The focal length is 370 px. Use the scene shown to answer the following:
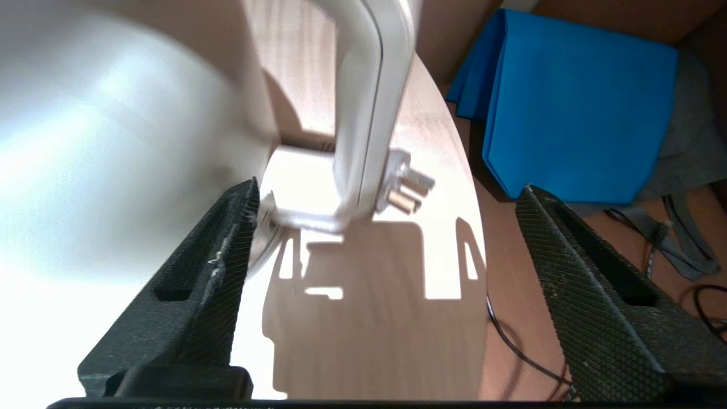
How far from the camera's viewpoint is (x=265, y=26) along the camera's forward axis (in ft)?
0.851

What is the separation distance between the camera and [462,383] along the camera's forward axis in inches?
7.50

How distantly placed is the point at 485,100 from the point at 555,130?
0.107 meters

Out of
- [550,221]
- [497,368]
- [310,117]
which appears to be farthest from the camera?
[497,368]

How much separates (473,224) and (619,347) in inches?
5.88

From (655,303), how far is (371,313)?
0.471 ft

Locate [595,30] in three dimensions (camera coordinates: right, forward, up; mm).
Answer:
(328, 516, 250)

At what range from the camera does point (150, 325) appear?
6.6 centimetres

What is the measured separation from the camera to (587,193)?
537mm

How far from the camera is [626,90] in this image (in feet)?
1.725

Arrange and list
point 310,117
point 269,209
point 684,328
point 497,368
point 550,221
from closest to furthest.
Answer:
point 684,328 < point 550,221 < point 269,209 < point 310,117 < point 497,368

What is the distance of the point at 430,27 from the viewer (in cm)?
56.7

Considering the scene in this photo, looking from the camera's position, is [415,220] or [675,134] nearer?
[415,220]

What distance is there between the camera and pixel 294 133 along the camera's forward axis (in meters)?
0.234

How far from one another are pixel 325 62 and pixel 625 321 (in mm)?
236

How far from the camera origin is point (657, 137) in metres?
0.549

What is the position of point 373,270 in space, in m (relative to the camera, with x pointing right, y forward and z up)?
(0.004, 0.207, -0.037)

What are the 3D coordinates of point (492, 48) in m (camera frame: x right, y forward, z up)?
(0.173, 0.497, 0.216)

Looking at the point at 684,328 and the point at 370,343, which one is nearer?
the point at 684,328

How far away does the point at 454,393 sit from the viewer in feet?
0.620

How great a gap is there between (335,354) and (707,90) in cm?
71.0

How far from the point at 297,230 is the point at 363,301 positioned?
5.5 centimetres

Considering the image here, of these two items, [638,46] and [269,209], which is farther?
[638,46]
